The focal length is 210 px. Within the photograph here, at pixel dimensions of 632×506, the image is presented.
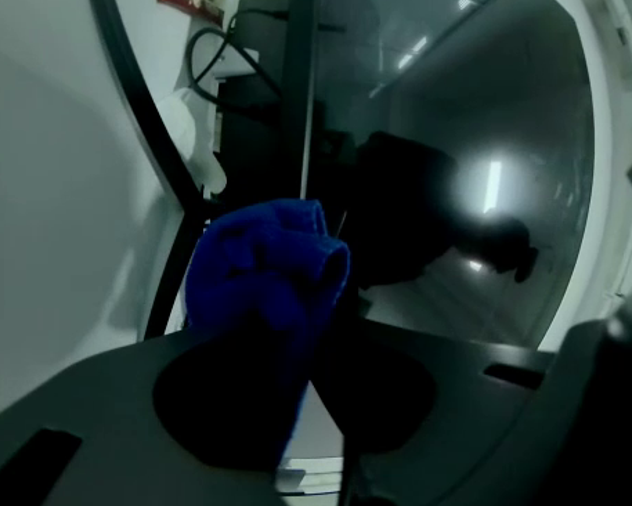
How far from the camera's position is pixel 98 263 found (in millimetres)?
91

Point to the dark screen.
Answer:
[458, 143]

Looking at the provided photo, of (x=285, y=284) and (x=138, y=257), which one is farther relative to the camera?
(x=138, y=257)

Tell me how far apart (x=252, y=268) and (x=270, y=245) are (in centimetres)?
1.5

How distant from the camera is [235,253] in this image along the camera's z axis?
0.099 meters

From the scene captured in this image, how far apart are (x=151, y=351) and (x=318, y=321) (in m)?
0.066

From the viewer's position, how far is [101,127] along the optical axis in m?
0.068

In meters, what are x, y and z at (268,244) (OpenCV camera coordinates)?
(-0.022, -0.004, 0.098)

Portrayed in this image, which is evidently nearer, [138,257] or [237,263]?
[237,263]

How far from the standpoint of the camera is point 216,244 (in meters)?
0.100

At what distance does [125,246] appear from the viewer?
115 mm

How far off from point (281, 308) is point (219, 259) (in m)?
0.041

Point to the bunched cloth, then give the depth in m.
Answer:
(264, 267), 0.100 m

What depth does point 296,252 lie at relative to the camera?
98 mm

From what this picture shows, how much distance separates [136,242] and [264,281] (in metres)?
0.118

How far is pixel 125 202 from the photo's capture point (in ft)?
0.346

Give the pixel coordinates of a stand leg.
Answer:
[140, 114]

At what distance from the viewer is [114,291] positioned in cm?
10.8

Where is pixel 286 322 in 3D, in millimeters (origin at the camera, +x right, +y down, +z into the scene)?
(-12, 31, 93)
